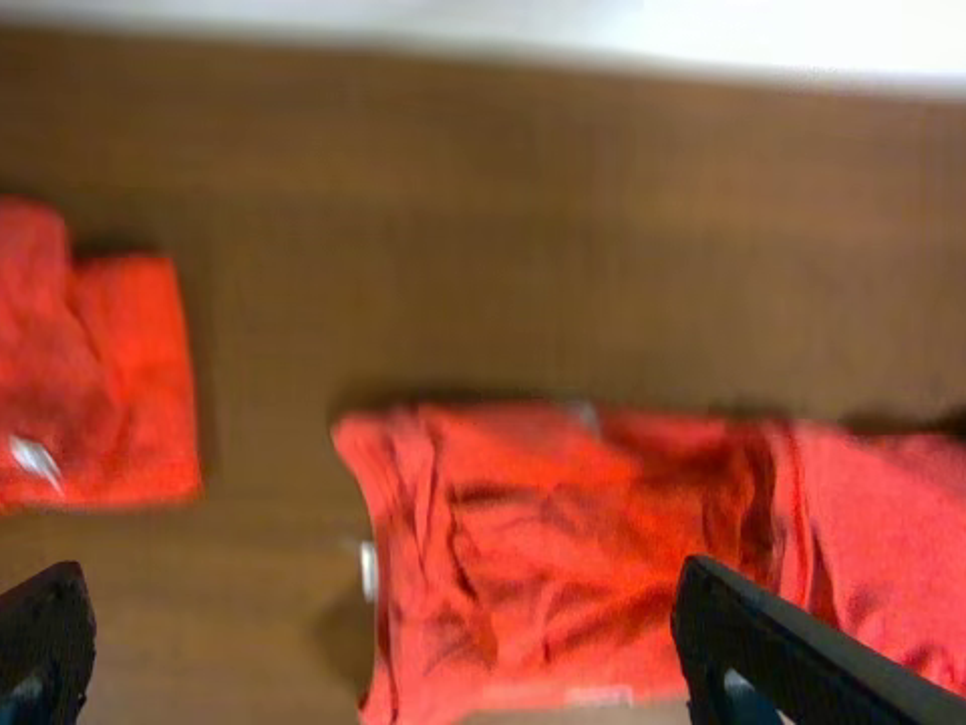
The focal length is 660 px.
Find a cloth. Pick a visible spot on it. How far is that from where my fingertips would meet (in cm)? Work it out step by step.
Where the fingertips would meet: pixel (382, 594), depth ≈ 9.5 cm
Cloth: pixel (13, 403), depth ≈ 43.4 cm
Forward = object depth - fingertip depth = 43.4 - 9.5 = 33.9 cm
Right of the fingertips ≈ -25.0 cm
Down from the fingertips ≈ -0.7 cm
Straight-line distance = √(forward² + right² + down²) = √(33.9² + (-25.0)² + (-0.7)²) = 42.1 cm
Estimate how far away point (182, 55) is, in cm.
55.1
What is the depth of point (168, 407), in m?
0.46
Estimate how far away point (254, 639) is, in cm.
45.5
